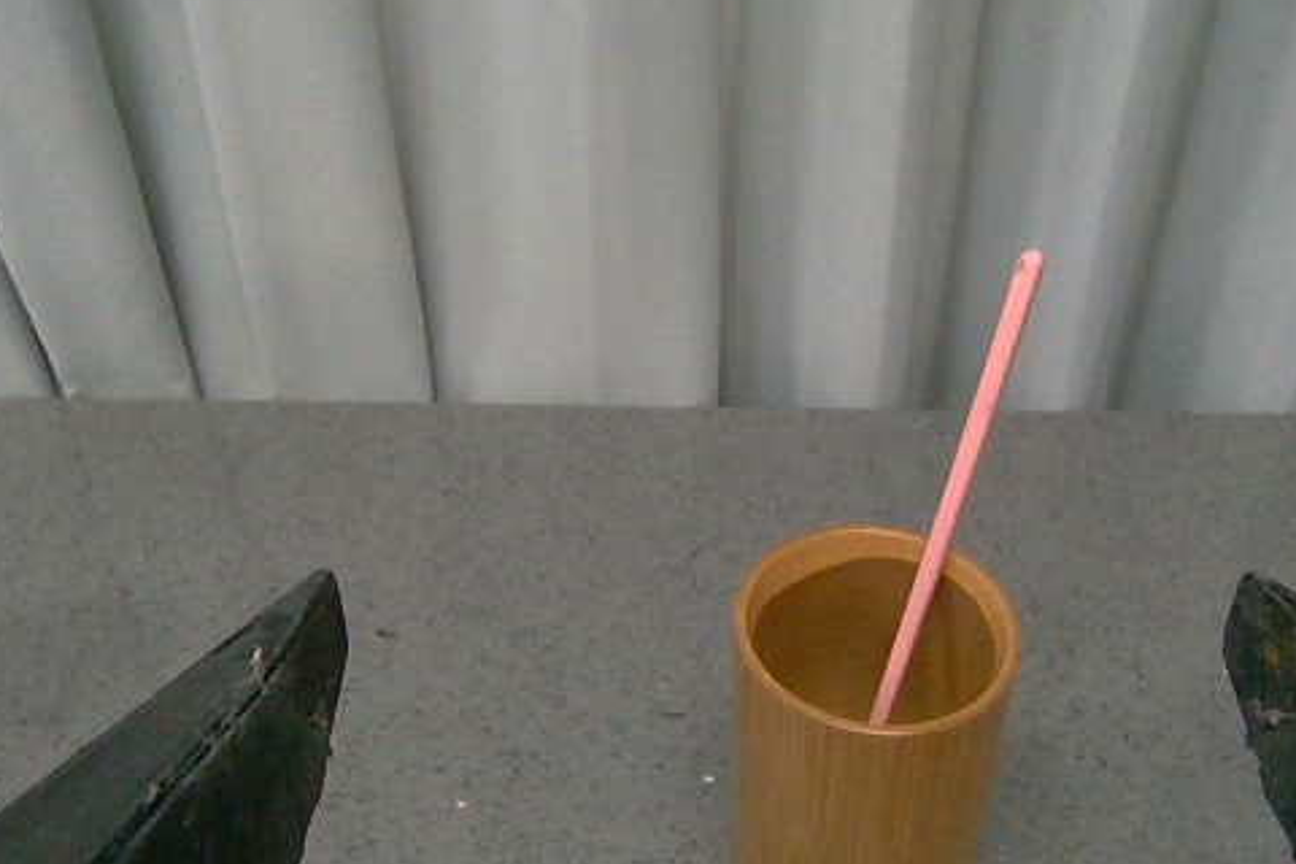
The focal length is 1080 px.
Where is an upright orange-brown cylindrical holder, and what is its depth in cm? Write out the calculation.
Pixel: (870, 835)
Edge pixels: (738, 760), (994, 760)
Size in pixels = 994 − 738 = 256 px
Actual size ≈ 7.2 cm
Distance from the camera = focal length × actual size ÷ size in pixels = 1080 × 7.2 ÷ 256 = 30.4 cm
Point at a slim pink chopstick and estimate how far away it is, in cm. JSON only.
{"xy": [951, 487], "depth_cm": 30.3}
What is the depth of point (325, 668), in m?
0.095
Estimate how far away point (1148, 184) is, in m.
0.590
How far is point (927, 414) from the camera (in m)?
0.634
